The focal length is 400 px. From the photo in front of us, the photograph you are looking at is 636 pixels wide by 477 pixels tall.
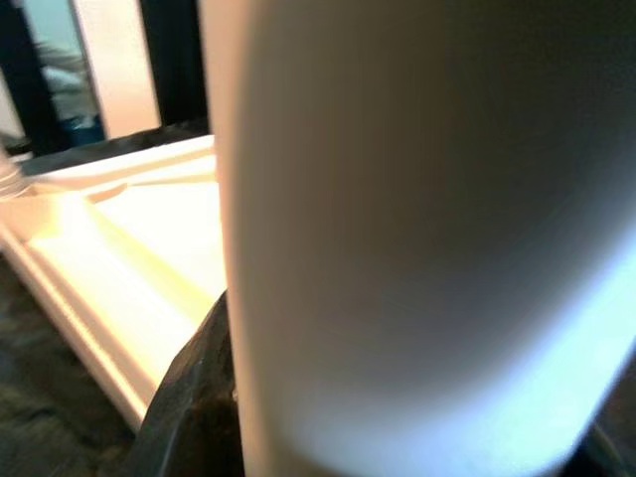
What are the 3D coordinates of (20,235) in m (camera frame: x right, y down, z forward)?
(-0.173, 0.000, 0.231)

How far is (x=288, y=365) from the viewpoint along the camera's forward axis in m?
0.06

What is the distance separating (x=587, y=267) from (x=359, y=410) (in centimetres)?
4.1

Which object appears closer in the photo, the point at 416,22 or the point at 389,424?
the point at 416,22

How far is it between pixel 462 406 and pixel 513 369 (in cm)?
1.0

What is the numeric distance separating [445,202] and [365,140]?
0.044 feet

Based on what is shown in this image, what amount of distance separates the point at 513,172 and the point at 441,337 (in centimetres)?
2.6

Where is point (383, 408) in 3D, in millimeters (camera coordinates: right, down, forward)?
(11, 29, 66)

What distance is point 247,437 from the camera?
6.8cm

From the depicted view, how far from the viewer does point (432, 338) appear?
0.198ft

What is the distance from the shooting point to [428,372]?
63mm

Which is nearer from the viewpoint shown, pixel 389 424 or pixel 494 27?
pixel 494 27

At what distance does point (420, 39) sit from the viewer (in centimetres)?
4.7

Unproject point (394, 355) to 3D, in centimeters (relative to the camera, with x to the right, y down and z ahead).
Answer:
(1.2, 1.9, 6.2)

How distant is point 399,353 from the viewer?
0.06 m

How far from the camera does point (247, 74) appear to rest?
0.06 metres

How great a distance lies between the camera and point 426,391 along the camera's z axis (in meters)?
0.06

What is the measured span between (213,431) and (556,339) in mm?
55

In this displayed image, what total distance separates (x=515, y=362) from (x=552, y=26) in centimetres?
4.7

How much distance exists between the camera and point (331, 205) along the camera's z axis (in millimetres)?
55
